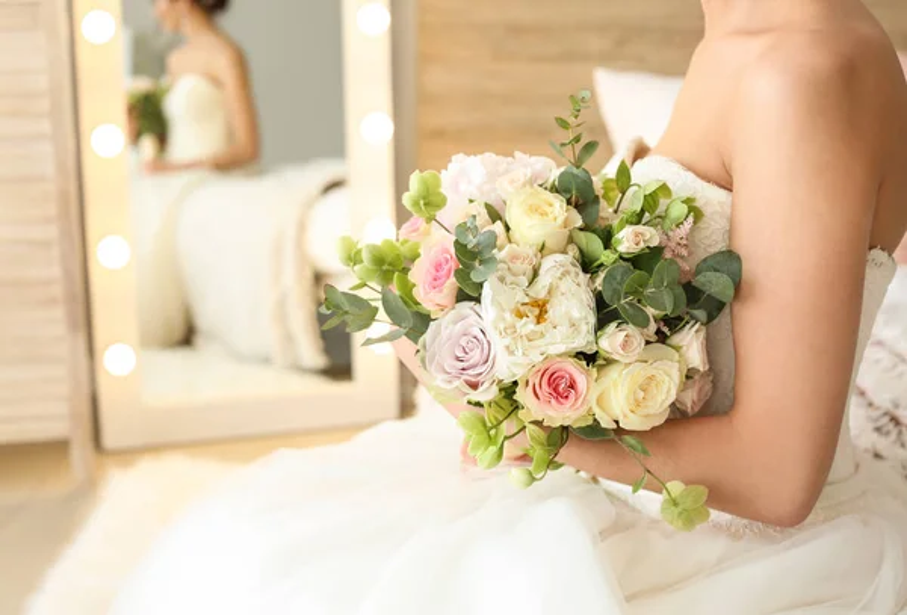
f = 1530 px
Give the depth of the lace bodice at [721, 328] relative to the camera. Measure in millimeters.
Approx. 1224 millimetres.

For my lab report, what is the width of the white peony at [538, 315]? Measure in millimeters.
Approx. 84 millimetres.

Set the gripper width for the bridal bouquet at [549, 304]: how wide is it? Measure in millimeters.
Approx. 296 millimetres.

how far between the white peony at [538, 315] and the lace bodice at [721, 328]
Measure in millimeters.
Approx. 175 millimetres.

